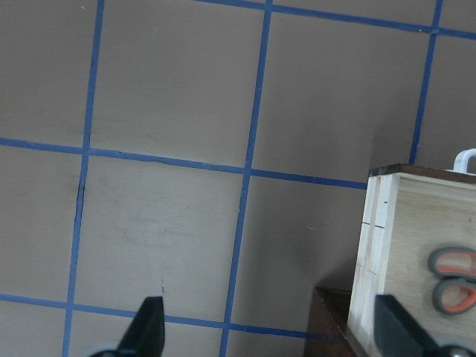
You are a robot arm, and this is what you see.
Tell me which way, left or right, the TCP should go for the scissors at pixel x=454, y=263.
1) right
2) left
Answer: 1
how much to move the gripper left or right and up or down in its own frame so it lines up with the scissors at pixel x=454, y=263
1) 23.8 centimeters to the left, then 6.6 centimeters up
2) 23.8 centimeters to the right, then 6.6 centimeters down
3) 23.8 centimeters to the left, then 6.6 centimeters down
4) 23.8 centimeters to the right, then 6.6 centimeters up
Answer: 2
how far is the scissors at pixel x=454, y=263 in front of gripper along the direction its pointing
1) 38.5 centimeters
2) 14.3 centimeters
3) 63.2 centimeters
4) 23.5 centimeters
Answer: 4
